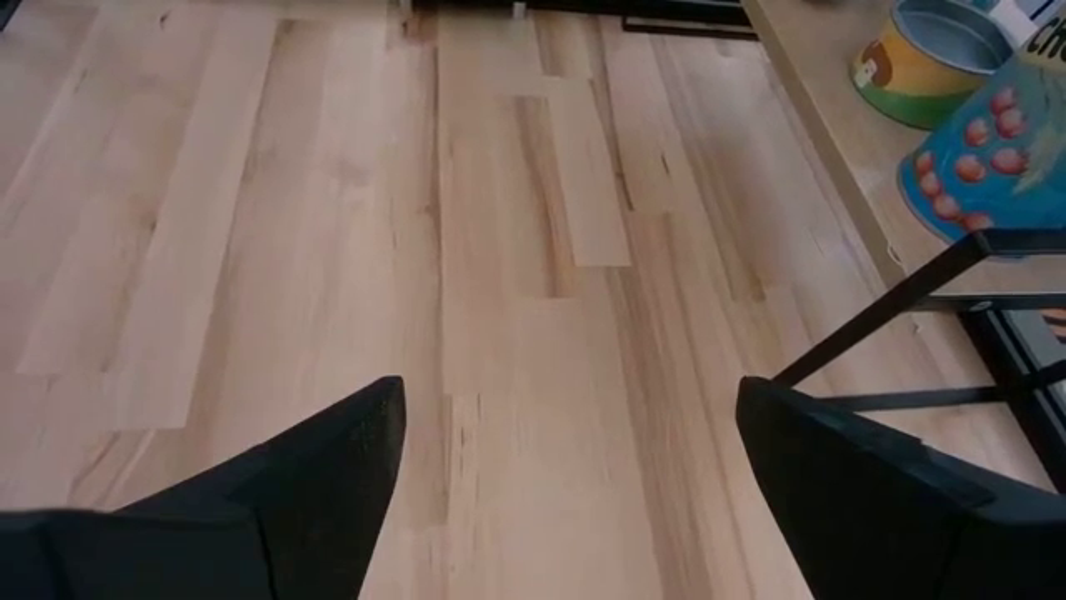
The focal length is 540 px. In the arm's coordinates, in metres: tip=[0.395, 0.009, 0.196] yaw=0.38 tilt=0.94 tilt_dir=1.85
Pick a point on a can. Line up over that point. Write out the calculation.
Can: pixel (938, 50)
Spot straight below the gripper: (496, 552)
Offset right in the picture ≈ 0.190 m
Offset up in the picture ≈ 0.195 m
Picture right, in the arm's axes = (cos(yaw), sin(yaw)) = (cos(0.38), sin(0.38)) = (0.929, 0.371)
Picture up, in the arm's axes = (-sin(yaw), cos(yaw)) = (-0.371, 0.929)
Move = offset right × picture right + offset up × picture up = 0.190 × (0.929, 0.371) + 0.195 × (-0.371, 0.929) = (0.104, 0.252) m
Target = tip + move = (0.395, 0.009) + (0.104, 0.252) = (0.499, 0.261) m
Length of the move = √(0.104² + 0.252²) = 0.273 m
Lined up before moving (within 0.02 m)? 0.273 ≥ 0.02, so no
